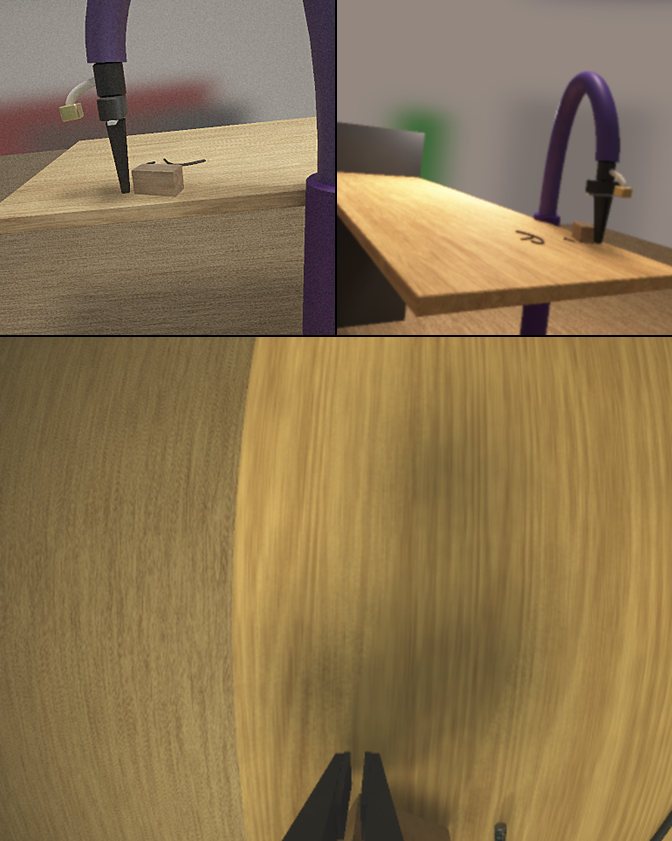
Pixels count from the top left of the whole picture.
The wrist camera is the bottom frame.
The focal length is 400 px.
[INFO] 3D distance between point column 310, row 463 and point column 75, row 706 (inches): 56.0
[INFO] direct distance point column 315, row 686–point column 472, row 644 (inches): 2.2
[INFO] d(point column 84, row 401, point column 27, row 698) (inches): 42.5
